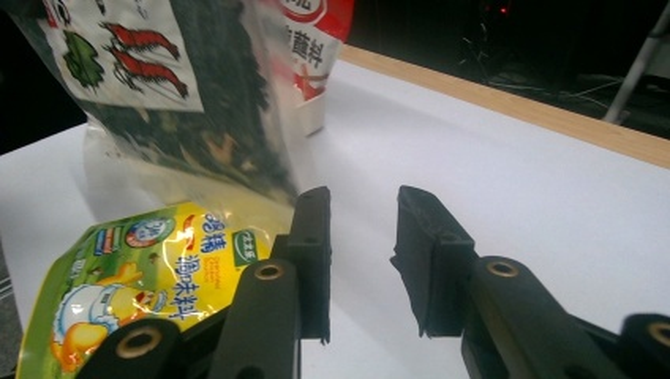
Please compare the surface at (604, 196) and the surface at (368, 43) and say which is nearer to the camera. the surface at (604, 196)
Can you see whether the surface at (82, 267) or the surface at (57, 229) is farther from the camera? I'd go with the surface at (57, 229).
Check which of the surface at (545, 146) and the surface at (127, 305) is farther from the camera. The surface at (545, 146) is more distant.
Need depth of the surface at (544, 209) from the camera. No need to be exact. Close to 12 in.
What's the 3D distance the surface at (82, 267) to the surface at (544, 209)? No need to be exact. Around 15 in, point to point.
Could you tell me how far apart the surface at (604, 196) and the surface at (368, 43) really are? No need to be exact. 56 in
